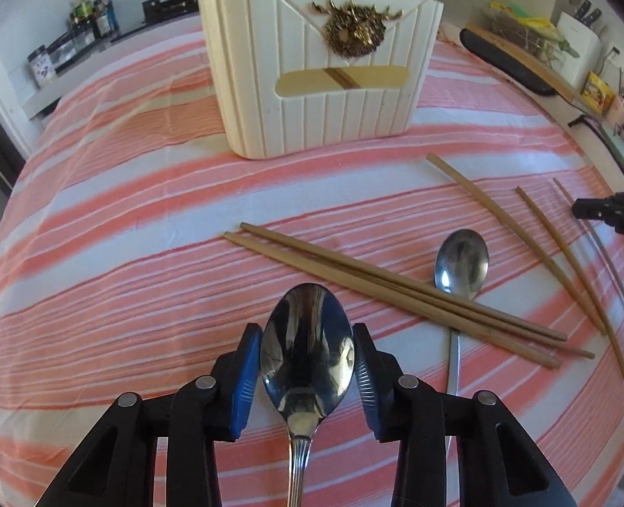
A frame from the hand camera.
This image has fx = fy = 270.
Q: Where along the depth axis is the spot at pixel (415, 197), counting from the camera? No need to be exact. Reply in plain English.
A: The estimated depth of the spot at pixel (415, 197) from the camera is 0.17 meters.
Q: What is the true 3D distance from the spot at pixel (210, 191) to the spot at pixel (363, 356)? No need to be exact. Reply in plain English.
A: In the real scene, the spot at pixel (210, 191) and the spot at pixel (363, 356) are separated by 0.14 meters, point to point.
Q: depth from camera for the spot at pixel (110, 274)
No need to be exact. Reply in plain English.
A: Measured from the camera, the spot at pixel (110, 274) is 0.14 meters away.
Q: Is the spot at pixel (391, 193) further back in the scene than the spot at pixel (473, 237)?
A: yes
Q: How far is the spot at pixel (210, 191) beyond the spot at pixel (172, 315) as seen from the camera? No need to be exact. Reply in plain English.
A: The spot at pixel (210, 191) is farther from the camera than the spot at pixel (172, 315) by 0.04 meters.
Q: distance from camera to the spot at pixel (363, 356)? No need to be exact. Reply in plain English.
A: The spot at pixel (363, 356) has a depth from the camera of 0.09 meters.
